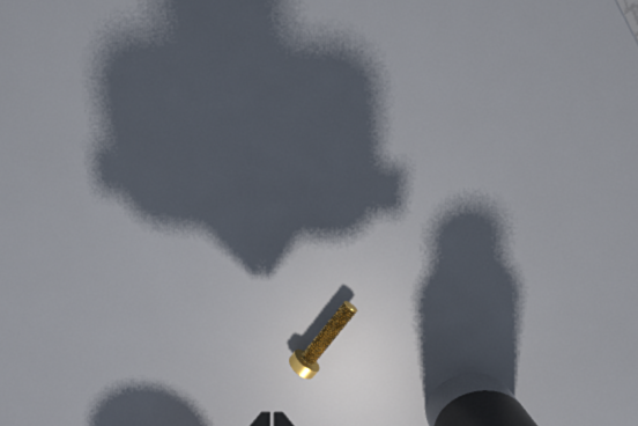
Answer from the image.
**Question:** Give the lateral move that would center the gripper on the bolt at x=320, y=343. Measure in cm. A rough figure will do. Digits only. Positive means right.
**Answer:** +2

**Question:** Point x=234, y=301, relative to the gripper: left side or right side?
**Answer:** left

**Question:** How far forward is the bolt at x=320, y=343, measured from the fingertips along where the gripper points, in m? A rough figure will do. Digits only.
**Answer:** 0.05

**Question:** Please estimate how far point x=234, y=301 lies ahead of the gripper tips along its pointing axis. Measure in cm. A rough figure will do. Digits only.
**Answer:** 6

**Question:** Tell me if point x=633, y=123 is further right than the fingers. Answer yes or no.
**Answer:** yes

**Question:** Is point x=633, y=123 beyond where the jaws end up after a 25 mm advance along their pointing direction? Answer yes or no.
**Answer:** yes

